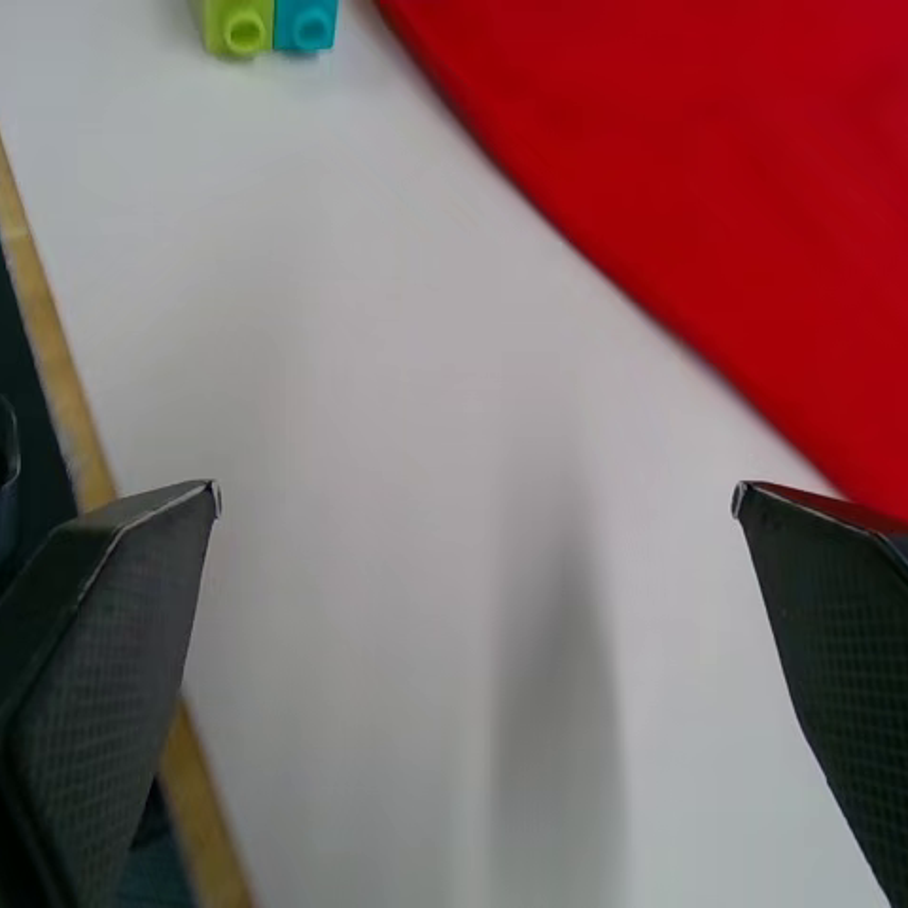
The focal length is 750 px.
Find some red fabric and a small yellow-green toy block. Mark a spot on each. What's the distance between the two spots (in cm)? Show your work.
Red fabric: pixel (708, 159), depth ≈ 20.3 cm
Small yellow-green toy block: pixel (237, 27), depth ≈ 17.8 cm
Gap across the image ≈ 12.5 cm
Depth gap = 20.3 − 17.8 = 2.5 cm
Straight-line distance = √(gap across the image² + depth gap²) = √(12.5² + 2.5²) = 12.7 cm
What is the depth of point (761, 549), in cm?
9.7
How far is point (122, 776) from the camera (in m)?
0.070
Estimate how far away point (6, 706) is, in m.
0.054
